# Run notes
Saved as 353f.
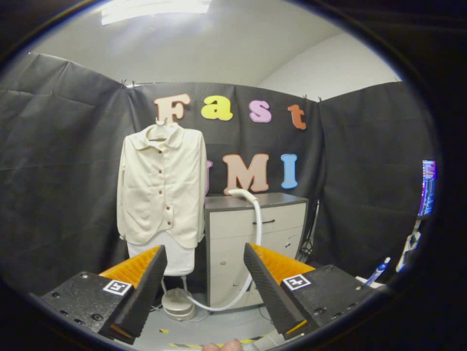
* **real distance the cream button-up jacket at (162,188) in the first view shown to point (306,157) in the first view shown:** 47.2 in.
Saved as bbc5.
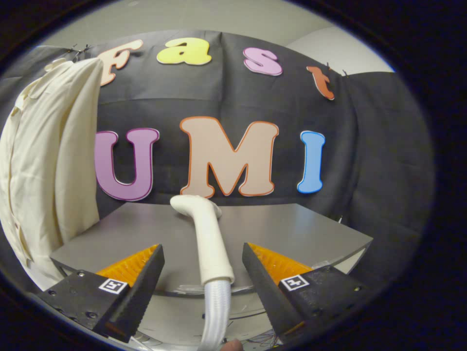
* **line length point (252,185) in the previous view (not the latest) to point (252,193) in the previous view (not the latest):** 2.5 in.
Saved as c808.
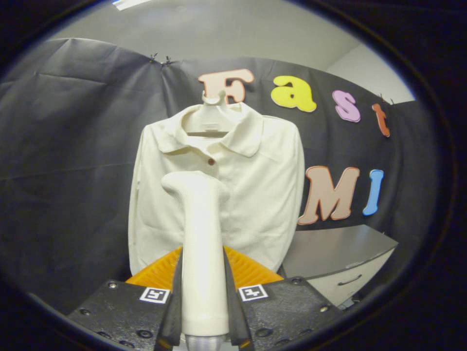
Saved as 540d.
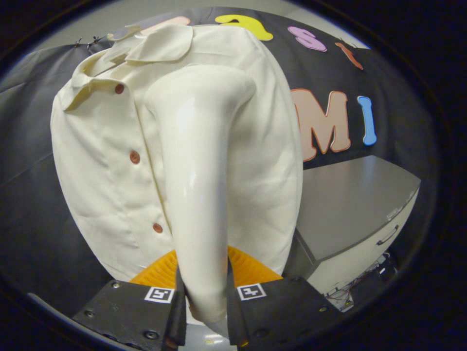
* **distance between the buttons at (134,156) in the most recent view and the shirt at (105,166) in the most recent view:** 1.9 in.
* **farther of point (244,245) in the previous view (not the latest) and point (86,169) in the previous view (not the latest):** Point (86,169) in the previous view (not the latest).
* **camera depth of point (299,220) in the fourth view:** 9.0 in.
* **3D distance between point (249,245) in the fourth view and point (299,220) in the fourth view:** 4.3 in.
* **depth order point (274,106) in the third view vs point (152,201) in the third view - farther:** Point (274,106) in the third view.
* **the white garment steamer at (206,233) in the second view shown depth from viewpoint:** 7.6 in.
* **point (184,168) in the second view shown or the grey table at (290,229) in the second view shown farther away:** Point (184,168) in the second view shown.
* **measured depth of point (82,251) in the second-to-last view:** 11.3 in.
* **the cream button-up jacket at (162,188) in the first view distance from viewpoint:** 26.0 in.
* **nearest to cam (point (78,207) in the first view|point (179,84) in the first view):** Point (78,207) in the first view.
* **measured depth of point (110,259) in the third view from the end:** 5.4 in.
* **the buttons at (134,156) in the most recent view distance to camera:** 5.6 in.
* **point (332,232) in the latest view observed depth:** 7.4 in.
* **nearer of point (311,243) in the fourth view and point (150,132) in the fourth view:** Point (150,132) in the fourth view.
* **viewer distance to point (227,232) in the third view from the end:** 11.1 in.
